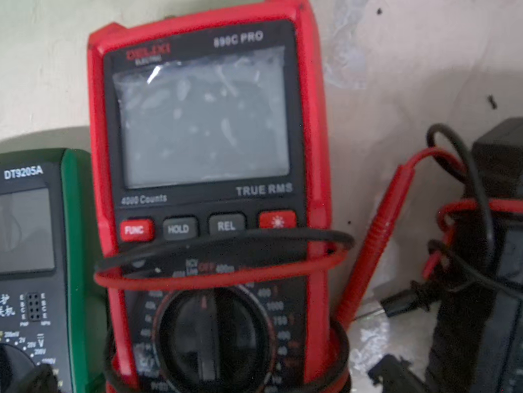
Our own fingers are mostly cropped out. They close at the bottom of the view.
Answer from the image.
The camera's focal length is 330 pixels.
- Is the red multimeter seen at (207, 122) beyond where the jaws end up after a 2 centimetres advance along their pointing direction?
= Yep
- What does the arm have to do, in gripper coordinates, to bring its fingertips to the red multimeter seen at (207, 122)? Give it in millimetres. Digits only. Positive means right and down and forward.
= [-5, -59, 45]
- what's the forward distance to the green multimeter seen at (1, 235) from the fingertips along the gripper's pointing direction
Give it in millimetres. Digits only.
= 68
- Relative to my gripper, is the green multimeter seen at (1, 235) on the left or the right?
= left
